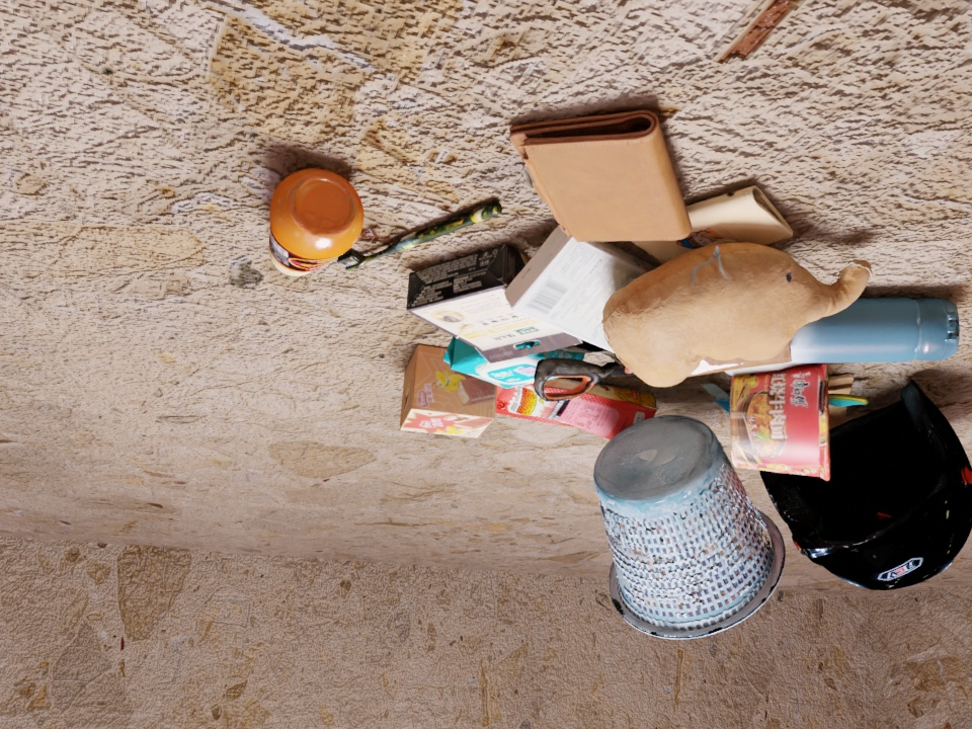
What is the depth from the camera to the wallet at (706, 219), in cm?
75.3
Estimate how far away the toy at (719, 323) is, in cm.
77.0
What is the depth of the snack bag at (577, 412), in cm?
115.1
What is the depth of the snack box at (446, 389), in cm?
107.0
